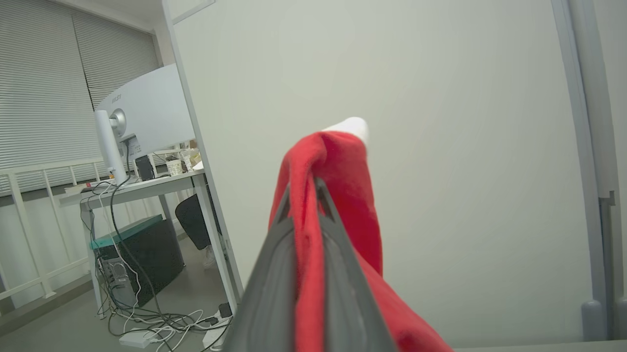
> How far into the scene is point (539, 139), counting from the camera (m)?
Maybe 0.516 metres.
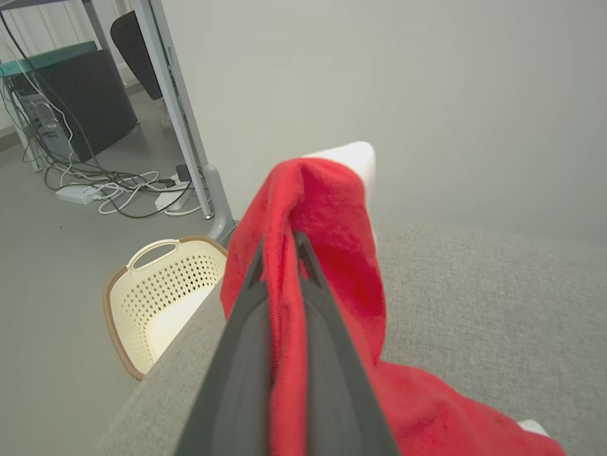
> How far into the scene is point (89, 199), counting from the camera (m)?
Maybe 1.130 metres.
